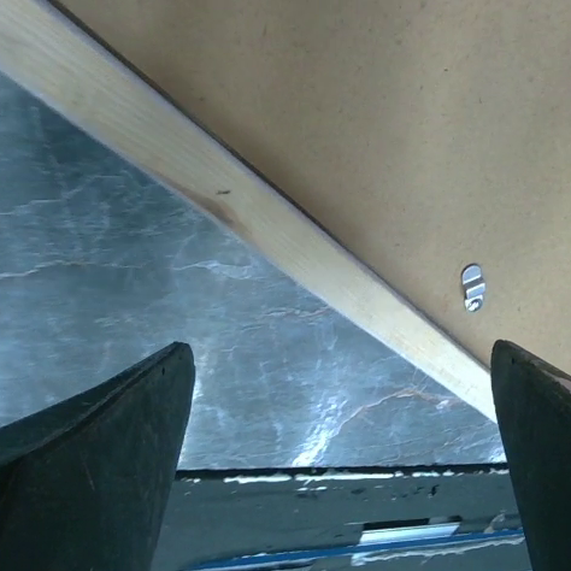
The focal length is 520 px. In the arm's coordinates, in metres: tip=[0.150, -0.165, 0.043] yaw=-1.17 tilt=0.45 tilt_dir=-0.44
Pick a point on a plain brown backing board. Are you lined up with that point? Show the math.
Plain brown backing board: at (566, 141)
Going straight down, the gripper lands at: (308, 298)
Gap right in the image ≈ 0.095 m
Gap up in the image ≈ 0.042 m
Image right, in the arm's axes = (cos(yaw), sin(yaw)) = (cos(-1.17), sin(-1.17)) = (0.390, -0.921)
Image up, in the arm's axes = (-sin(yaw), cos(yaw)) = (0.921, 0.390)
Move = gap right * image right + gap up * image up = 0.095 * (0.390, -0.921) + 0.042 * (0.921, 0.390) = (0.076, -0.071) m
Target = tip + move = (0.150, -0.165) + (0.076, -0.071) = (0.226, -0.236) m
Distance to move = sqrt(0.076^2 + (-0.071)^2) = 0.104 m
Lined up (within 0.02 m)? 0.104 >= 0.02, so no
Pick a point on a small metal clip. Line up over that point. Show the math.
Small metal clip: at (475, 286)
Going straight down, the gripper lands at: (308, 298)
Gap right in the image ≈ 0.068 m
Gap up in the image ≈ -0.012 m (as if seen from straight overhead; perspective puts the point's pixel above the landing spot)
Image right, in the arm's axes = (cos(yaw), sin(yaw)) = (cos(-1.17), sin(-1.17)) = (0.390, -0.921)
Image up, in the arm's axes = (-sin(yaw), cos(yaw)) = (0.921, 0.390)
Move = gap right * image right + gap up * image up = 0.068 * (0.390, -0.921) + (-0.012) * (0.921, 0.390) = (0.015, -0.067) m
Target = tip + move = (0.150, -0.165) + (0.015, -0.067) = (0.165, -0.232) m
Distance to move = sqrt(0.015^2 + (-0.067)^2) = 0.069 m
Lined up before moving (within 0.02 m)? 0.069 >= 0.02, so no
